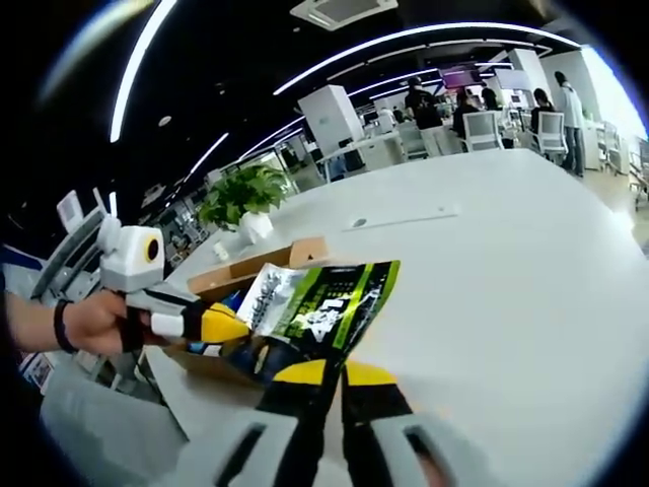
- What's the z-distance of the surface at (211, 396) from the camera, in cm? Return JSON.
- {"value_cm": 25.9}
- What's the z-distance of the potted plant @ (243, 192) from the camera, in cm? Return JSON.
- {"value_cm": 68.7}
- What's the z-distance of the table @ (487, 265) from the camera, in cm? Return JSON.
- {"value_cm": 25.7}
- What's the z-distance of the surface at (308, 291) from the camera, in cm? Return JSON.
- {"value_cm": 17.7}
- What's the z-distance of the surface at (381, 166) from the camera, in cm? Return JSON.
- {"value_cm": 295.5}
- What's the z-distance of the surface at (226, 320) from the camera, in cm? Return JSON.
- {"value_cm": 18.0}
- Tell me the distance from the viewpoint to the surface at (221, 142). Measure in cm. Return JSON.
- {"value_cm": 447.0}
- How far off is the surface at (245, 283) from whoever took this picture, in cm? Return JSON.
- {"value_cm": 34.8}
